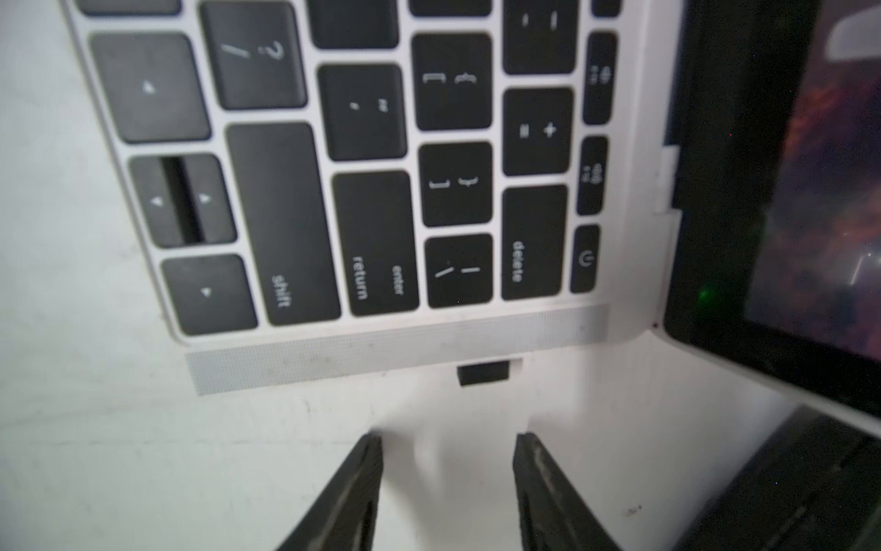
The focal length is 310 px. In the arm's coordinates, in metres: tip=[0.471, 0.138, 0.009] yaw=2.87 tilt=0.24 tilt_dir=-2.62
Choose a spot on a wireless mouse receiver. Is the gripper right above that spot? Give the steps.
Wireless mouse receiver: at (482, 373)
Where the gripper would land: (445, 447)
Offset right in the image ≈ 0.011 m
Offset up in the image ≈ 0.025 m
Image right, in the arm's axes = (cos(yaw), sin(yaw)) = (cos(2.87), sin(2.87)) = (-0.963, 0.268)
Image up, in the arm's axes = (-sin(yaw), cos(yaw)) = (-0.268, -0.963)
Move = offset right · image right + offset up · image up = 0.011 · (-0.963, 0.268) + 0.025 · (-0.268, -0.963) = (-0.017, -0.021) m
Goal = tip + move = (0.471, 0.138) + (-0.017, -0.021) = (0.454, 0.117) m
Length of the move = √((-0.017)² + (-0.021)²) = 0.027 m
Lined up (within 0.02 m)? 0.027 ≥ 0.02, so no
